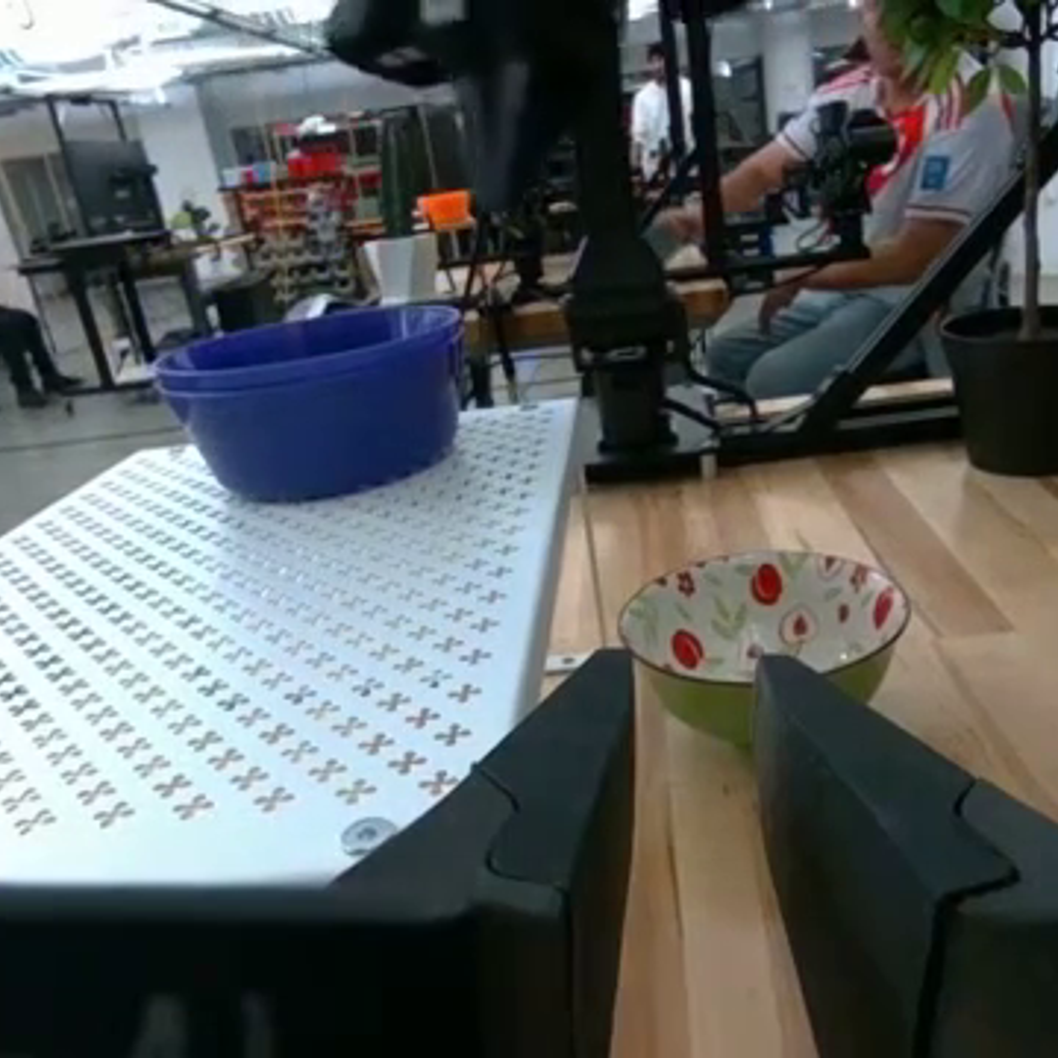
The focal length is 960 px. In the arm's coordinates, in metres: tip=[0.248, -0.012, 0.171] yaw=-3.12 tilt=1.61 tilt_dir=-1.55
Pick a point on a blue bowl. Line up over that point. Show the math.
Blue bowl: pixel (318, 436)
Spot straight below the gripper: below the picture
Error right in the picture ~ -0.133 m
Error up in the picture ~ 0.269 m
Picture right, in the arm's axes = (cos(yaw), sin(yaw)) = (cos(-3.12), sin(-3.12)) = (-1.000, -0.022)
Picture up, in the arm's axes = (-sin(yaw), cos(yaw)) = (0.022, -1.000)
Move = error right * picture right + error up * picture up = -0.133 * (-1.000, -0.022) + 0.269 * (0.022, -1.000) = (0.139, -0.266) m
Goal = tip + move = (0.248, -0.012) + (0.139, -0.266) = (0.387, -0.278) m
Length of the move = sqrt(0.139**2 + (-0.266)**2) = 0.300 m
Lined up before moving (within 0.02 m)? 0.300 >= 0.02, so no
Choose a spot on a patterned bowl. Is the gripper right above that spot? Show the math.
Patterned bowl: pixel (803, 603)
Spot straight below the gripper: below the picture
Error right in the picture ~ 0.053 m
Error up in the picture ~ 0.291 m
Picture right, in the arm's axes = (cos(yaw), sin(yaw)) = (cos(-3.12), sin(-3.12)) = (-1.000, -0.022)
Picture up, in the arm's axes = (-sin(yaw), cos(yaw)) = (0.022, -1.000)
Move = error right * picture right + error up * picture up = 0.053 * (-1.000, -0.022) + 0.291 * (0.022, -1.000) = (-0.047, -0.292) m
Goal = tip + move = (0.248, -0.012) + (-0.047, -0.292) = (0.201, -0.304) m
Length of the move = sqrt((-0.047)**2 + (-0.292)**2) = 0.296 m
Lined up (within 0.02 m)? 0.296 >= 0.02, so no
